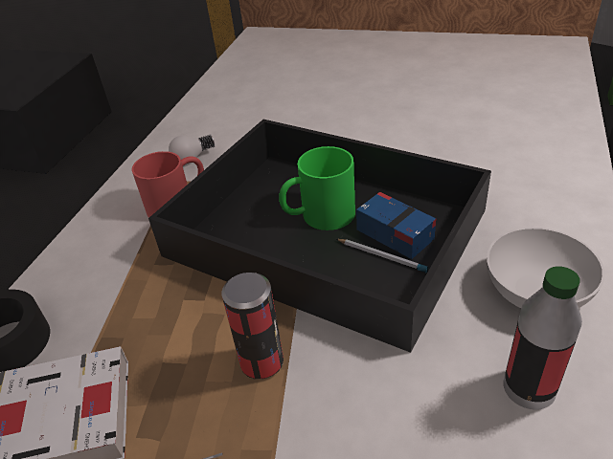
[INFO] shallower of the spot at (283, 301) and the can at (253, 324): The can at (253, 324).
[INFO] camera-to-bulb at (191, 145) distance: 101.7 cm.
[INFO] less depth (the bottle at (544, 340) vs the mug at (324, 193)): The bottle.
